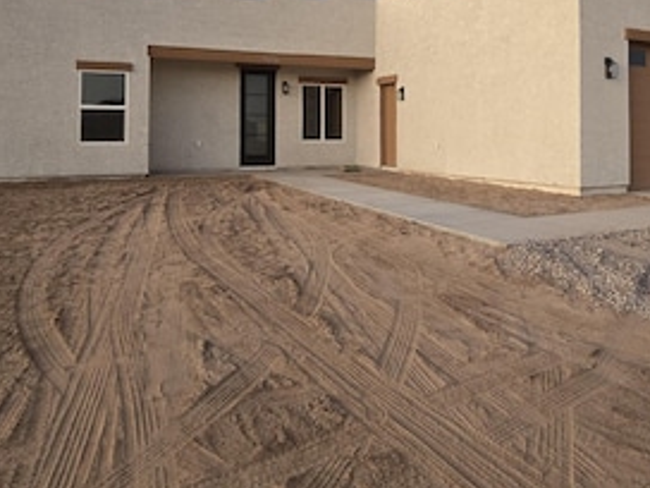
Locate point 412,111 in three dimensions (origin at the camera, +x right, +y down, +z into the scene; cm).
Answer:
(230, -347, 1547)

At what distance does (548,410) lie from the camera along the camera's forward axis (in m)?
3.26

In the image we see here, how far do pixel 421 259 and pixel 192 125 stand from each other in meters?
11.5

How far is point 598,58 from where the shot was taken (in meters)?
9.94

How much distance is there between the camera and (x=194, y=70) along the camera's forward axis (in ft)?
53.6

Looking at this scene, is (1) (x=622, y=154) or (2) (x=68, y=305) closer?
(2) (x=68, y=305)

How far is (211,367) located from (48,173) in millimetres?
12427

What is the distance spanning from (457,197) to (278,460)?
838 cm

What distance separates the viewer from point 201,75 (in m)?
16.4

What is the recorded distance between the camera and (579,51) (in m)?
9.73

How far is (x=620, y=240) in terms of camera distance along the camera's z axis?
6809 mm

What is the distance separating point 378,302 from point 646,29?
865 centimetres

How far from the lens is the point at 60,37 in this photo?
1451 cm

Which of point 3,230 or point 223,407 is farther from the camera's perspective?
point 3,230

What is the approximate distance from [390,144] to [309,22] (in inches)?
161

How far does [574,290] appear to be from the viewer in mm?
5189

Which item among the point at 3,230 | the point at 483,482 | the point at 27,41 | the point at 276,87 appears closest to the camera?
the point at 483,482

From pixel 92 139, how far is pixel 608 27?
463 inches

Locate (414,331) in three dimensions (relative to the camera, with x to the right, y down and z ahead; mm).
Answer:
(669, 591, 4546)

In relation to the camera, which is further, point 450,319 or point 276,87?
point 276,87

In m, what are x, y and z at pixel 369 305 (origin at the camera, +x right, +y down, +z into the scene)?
(0.39, 0.46, 5.21)

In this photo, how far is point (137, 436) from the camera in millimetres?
3306

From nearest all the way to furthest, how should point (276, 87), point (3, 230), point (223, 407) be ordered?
point (223, 407) → point (3, 230) → point (276, 87)
